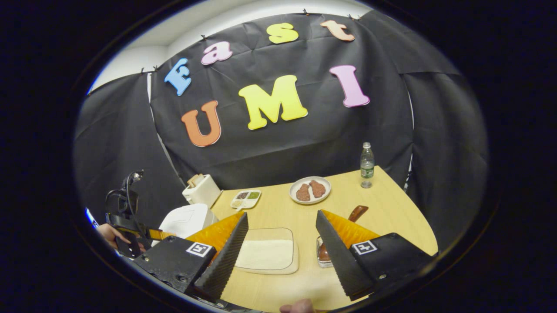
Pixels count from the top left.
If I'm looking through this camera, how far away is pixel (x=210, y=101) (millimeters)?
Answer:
768 millimeters.
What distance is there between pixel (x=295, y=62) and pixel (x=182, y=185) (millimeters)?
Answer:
1303 millimeters.
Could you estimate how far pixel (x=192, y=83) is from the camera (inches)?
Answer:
27.9 inches.
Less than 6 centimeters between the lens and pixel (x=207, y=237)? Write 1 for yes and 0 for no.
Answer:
0
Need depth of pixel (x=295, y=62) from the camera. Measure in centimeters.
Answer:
65.2 centimeters.
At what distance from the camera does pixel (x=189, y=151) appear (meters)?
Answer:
0.878 meters.
